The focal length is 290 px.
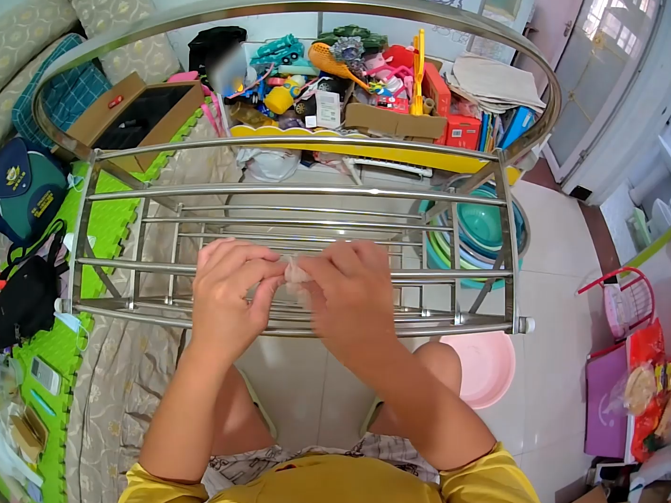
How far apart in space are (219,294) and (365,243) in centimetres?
13.7

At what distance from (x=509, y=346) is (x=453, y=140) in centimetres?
78.6

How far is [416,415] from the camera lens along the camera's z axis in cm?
24.1

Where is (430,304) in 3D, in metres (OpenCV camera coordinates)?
(0.212, 0.118, 0.618)

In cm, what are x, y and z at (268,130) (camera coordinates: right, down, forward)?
(-23.8, -43.4, 95.9)

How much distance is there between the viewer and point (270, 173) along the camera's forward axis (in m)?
1.225

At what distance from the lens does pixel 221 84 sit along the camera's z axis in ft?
2.747

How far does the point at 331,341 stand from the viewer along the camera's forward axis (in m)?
0.238

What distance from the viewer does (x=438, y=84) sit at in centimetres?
82.4

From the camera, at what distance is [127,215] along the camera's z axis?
1.929ft

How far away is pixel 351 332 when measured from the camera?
22.8 centimetres

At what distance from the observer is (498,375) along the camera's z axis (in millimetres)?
875

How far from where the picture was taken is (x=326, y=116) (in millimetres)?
978

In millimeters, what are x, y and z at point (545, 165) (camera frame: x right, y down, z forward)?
(1594, -635, 1688)
